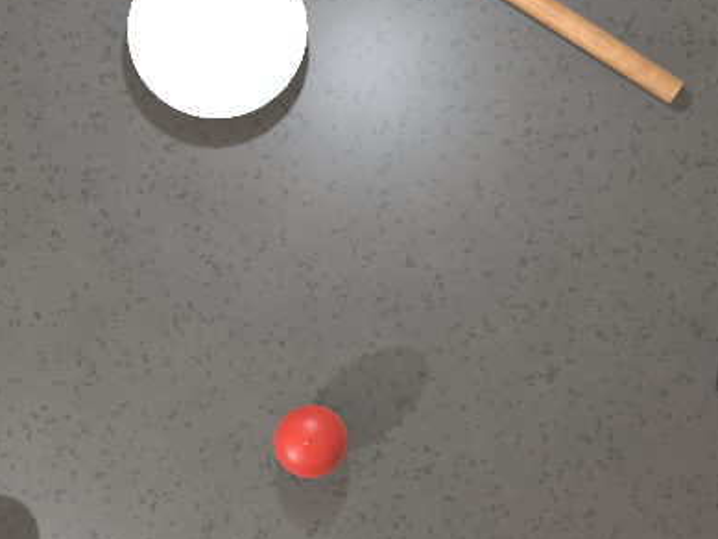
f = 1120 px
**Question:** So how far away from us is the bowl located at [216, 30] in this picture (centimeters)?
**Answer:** 113.3 centimeters

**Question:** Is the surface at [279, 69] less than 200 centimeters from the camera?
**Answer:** yes

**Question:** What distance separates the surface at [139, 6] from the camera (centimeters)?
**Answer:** 110.6 centimeters

